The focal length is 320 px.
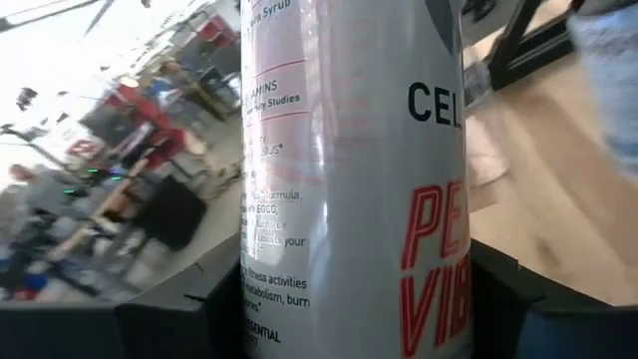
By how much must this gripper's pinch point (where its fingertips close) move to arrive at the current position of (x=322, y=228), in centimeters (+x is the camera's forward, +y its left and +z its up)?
(-5.1, 1.0, 1.1)

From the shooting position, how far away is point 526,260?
0.909 ft

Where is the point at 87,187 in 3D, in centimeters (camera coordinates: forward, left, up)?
(355.1, 259.8, -6.6)

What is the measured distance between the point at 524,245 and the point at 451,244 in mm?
278

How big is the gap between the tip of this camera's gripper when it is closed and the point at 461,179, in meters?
0.051

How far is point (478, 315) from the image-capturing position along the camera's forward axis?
0.071 m

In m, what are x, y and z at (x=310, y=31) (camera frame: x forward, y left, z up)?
(0.060, 0.002, 0.028)

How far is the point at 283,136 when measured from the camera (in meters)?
0.063

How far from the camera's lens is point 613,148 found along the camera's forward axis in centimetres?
25.5

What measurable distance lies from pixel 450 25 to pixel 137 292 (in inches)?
153.06

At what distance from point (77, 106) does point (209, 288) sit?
466.4 cm

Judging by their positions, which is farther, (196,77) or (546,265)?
(196,77)

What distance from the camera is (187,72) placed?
4025 millimetres

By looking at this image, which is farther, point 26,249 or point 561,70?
point 26,249

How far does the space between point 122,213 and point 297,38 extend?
3.956m

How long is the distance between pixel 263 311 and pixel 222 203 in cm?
369.8

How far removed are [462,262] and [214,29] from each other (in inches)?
180.73

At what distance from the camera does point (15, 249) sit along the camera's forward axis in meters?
3.053

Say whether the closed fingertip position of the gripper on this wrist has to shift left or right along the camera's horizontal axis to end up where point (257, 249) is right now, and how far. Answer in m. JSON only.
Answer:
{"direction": "left", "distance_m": 0.023}

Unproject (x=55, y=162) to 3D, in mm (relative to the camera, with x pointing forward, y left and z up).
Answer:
(3504, 2918, 219)

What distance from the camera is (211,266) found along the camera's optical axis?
2.82 inches

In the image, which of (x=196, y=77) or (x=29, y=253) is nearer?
(x=29, y=253)

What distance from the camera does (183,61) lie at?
3.983m

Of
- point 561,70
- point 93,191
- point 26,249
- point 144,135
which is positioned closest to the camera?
point 561,70

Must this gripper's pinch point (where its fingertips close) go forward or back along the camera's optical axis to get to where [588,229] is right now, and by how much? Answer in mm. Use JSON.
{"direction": "forward", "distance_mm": 154}

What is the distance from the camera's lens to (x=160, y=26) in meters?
3.835

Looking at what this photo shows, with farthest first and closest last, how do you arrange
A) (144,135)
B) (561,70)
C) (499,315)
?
(144,135) > (561,70) > (499,315)
